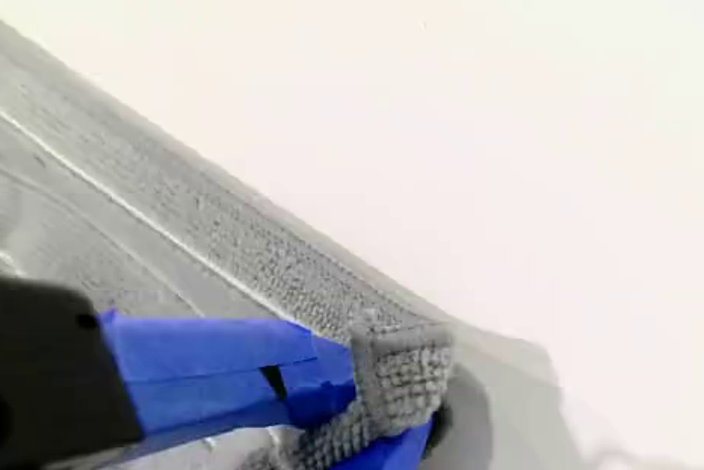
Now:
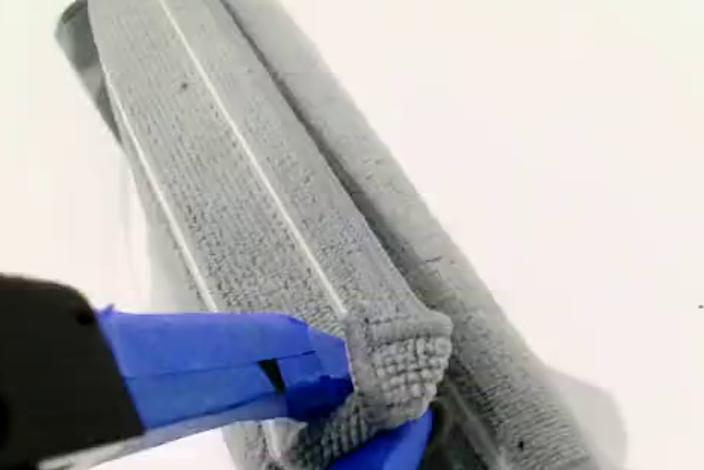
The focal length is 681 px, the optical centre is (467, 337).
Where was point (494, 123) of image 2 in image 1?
hidden
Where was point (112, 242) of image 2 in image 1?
out of view
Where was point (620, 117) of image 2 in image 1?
hidden
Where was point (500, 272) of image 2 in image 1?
out of view
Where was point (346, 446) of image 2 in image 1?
moved
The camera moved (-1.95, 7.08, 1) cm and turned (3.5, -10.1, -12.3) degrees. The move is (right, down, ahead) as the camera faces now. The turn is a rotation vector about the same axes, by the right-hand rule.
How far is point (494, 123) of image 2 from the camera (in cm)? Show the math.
Same point in image 1: hidden, so can't triangulate
Depth ≈ 17.1 cm
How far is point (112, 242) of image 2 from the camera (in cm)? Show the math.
Same point in image 1: out of view, so can't triangulate
Depth ≈ 31.6 cm
